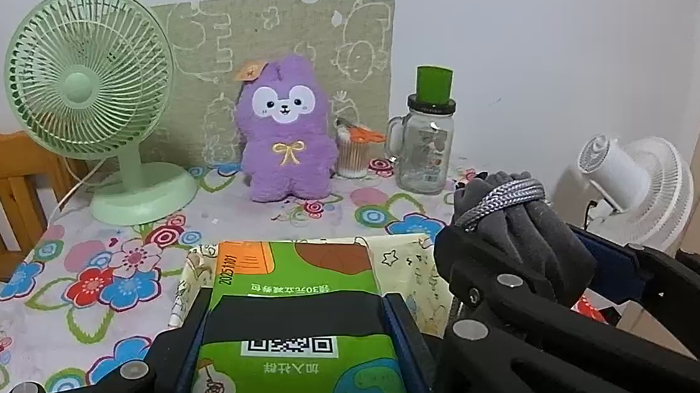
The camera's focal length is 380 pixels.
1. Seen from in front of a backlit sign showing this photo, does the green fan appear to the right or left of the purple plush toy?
left
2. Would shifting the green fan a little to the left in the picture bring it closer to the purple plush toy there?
no
